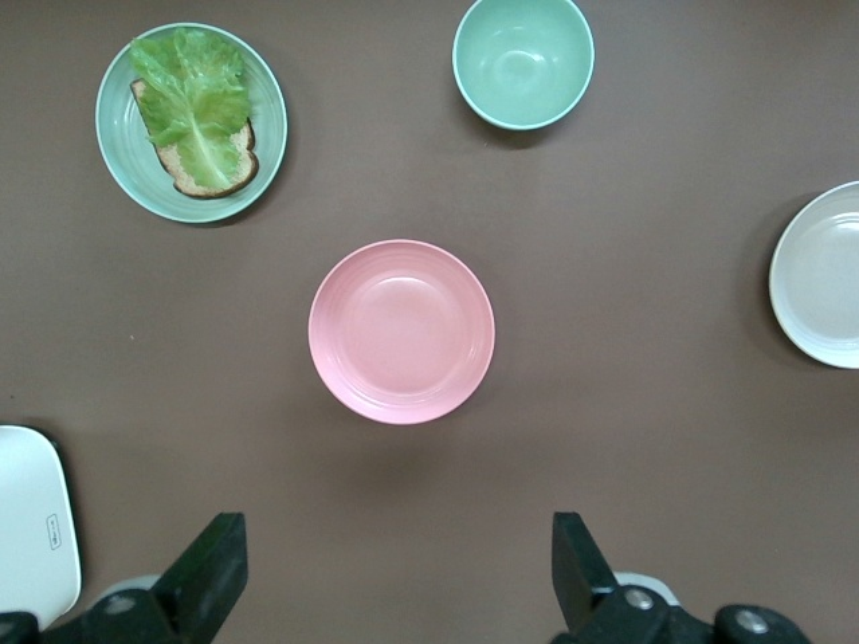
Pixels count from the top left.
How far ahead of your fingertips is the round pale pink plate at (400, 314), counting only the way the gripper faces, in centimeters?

Approximately 41.1 centimeters.

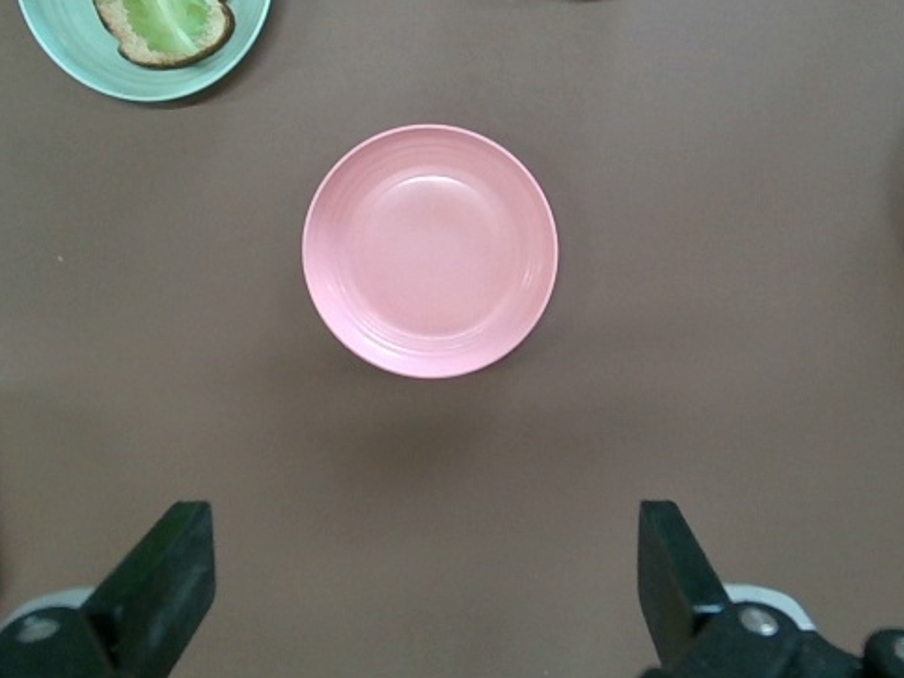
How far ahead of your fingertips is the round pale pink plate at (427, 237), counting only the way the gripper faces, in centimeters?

Approximately 41.8 centimeters.

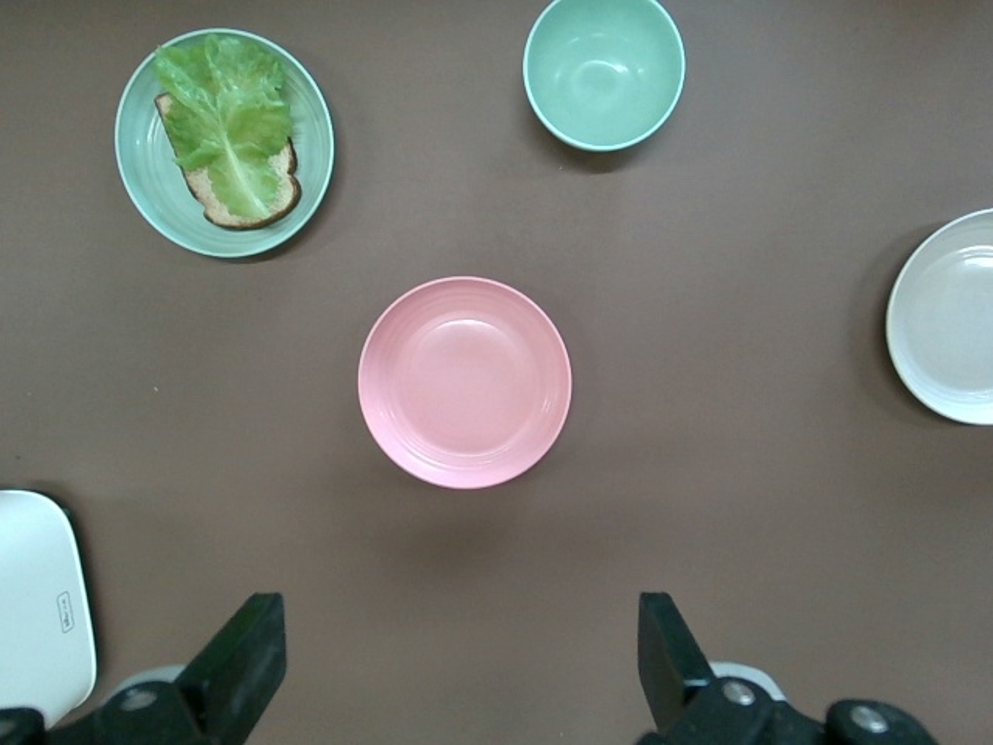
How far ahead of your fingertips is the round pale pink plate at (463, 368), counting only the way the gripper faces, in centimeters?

Approximately 41.6 centimeters.

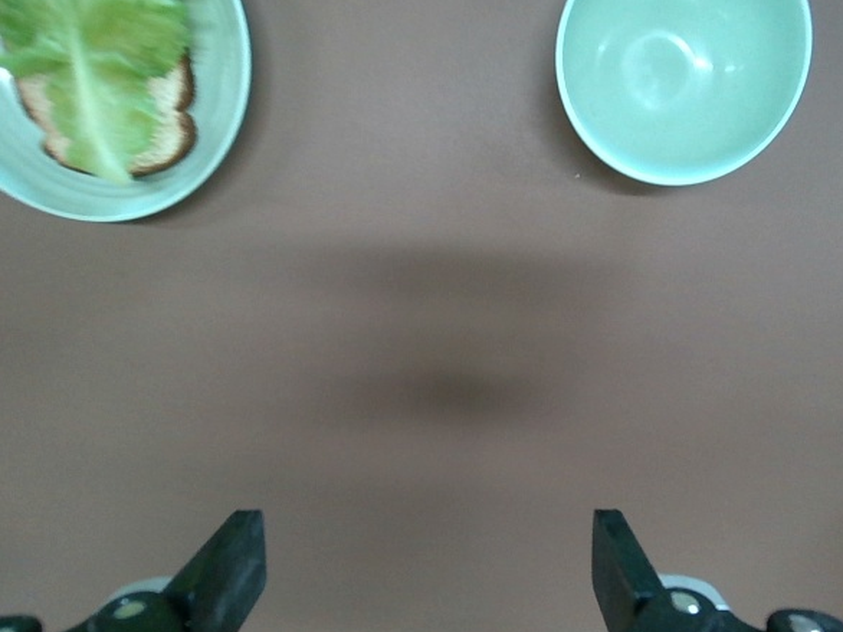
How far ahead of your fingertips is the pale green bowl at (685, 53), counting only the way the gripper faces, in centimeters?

Approximately 18.2 centimeters.

